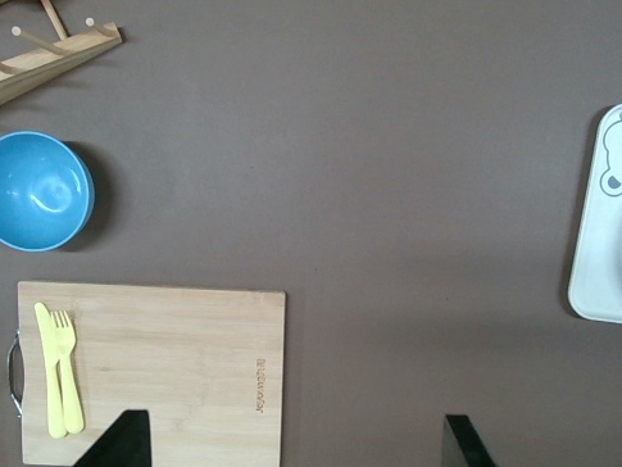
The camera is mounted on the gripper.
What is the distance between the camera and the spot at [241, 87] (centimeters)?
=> The camera is 61.0cm from the spot at [241, 87].
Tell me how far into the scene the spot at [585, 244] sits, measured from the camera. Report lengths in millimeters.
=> The camera is 602mm from the spot at [585, 244].
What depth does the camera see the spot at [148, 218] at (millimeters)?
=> Maybe 623mm.
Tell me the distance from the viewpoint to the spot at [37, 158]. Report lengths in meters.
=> I'd estimate 0.601m.
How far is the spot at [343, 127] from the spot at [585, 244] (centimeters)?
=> Around 33.3cm, point to point.
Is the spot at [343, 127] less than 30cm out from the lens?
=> Nope.
